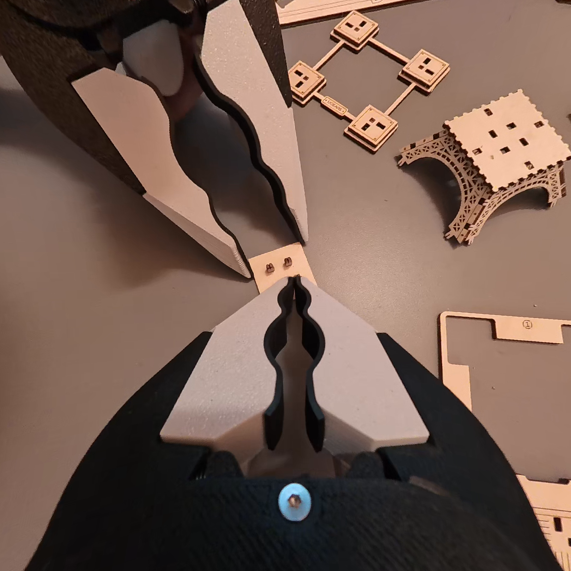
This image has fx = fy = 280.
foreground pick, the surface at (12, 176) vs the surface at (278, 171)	surface at (278, 171)
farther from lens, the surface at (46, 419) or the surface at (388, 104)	surface at (388, 104)
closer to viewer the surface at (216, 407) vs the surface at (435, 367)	surface at (216, 407)
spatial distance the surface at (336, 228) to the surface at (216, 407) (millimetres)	130
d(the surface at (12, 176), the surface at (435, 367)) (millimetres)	285
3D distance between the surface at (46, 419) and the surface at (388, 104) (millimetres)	276
